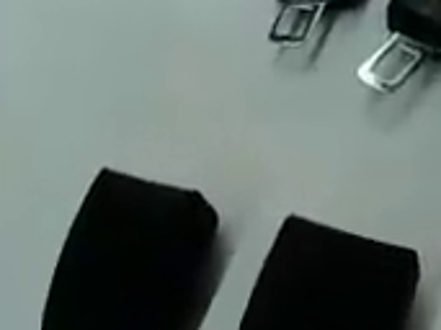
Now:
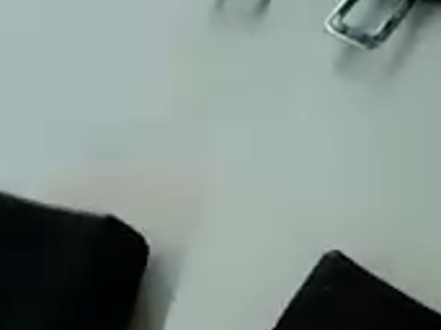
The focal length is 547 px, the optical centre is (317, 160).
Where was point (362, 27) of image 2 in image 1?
[386, 77]
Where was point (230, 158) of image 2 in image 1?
[280, 168]
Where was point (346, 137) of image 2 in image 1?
[368, 159]
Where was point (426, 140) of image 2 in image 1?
[428, 164]
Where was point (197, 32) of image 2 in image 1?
[258, 74]
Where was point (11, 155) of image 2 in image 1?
[107, 155]
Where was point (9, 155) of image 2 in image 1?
[104, 155]
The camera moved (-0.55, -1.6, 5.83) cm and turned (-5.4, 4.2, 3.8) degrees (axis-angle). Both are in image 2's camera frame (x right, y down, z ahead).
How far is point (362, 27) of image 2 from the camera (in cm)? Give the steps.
Match in image 1: (386, 77)
Lens distortion: small
Without the rotation = (386, 77) rotated by (5.4, -4.2, -3.8) degrees = (339, 21)
Parallax in x = 339 - 362 = -23 px
Pixels from centre = 339 - 317 = 22 px
Depth = (focal length * move right - pixels from centre * move ahead) / parallax = (547 * (-0.55) - 22 * 5.83) / (-23) = (-300.85 - 128.26) / (-23) = -429.11 / (-23) = 18.7 cm
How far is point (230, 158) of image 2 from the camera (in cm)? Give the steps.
Match in image 1: (280, 168)
Lens distortion: small
Without the rotation = (280, 168) rotated by (5.4, -4.2, -3.8) degrees = (238, 120)
Parallax in y = 120 - 158 = -38 px
Pixels from centre = 120 - 160 = -40 px
Depth = (focal length * move down - pixels from centre * move ahead) / parallax = (547 * (-1.6) - (-40) * 5.83) / (-38) = (-875.2 - (-233.2)) / (-38) = -642 / (-38) = 16.9 cm
